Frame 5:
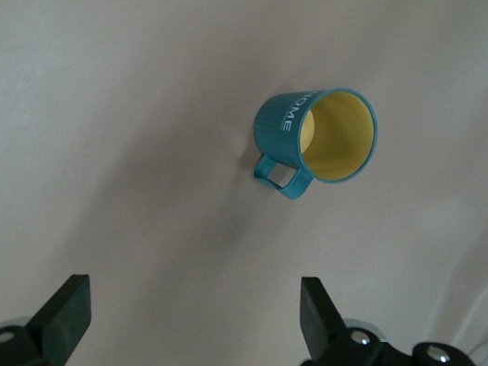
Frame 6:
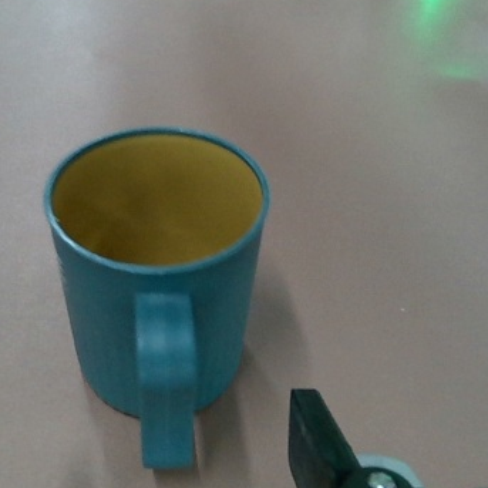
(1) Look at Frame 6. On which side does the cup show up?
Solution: left
